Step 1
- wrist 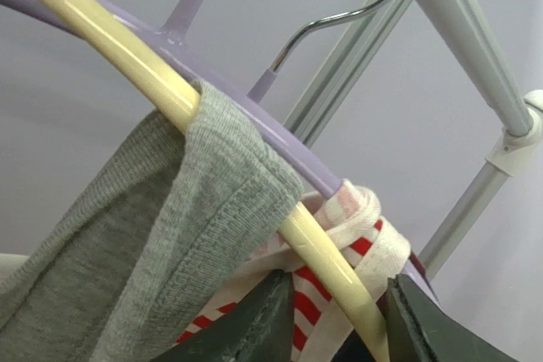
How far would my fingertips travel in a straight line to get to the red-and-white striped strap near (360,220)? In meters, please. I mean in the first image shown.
0.02 m
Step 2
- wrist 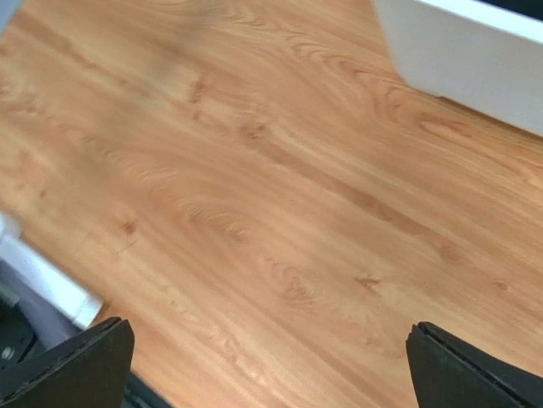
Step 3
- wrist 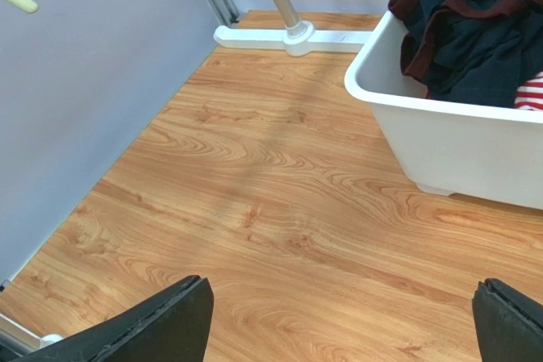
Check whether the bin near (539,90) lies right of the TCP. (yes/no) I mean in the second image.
Yes
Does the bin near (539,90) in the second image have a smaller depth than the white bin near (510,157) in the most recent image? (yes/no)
Yes
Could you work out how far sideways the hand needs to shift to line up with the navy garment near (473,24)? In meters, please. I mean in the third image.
0.12 m to the right
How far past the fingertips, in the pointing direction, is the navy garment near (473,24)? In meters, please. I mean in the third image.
0.35 m
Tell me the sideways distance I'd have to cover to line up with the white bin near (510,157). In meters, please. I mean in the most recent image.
0.15 m to the right
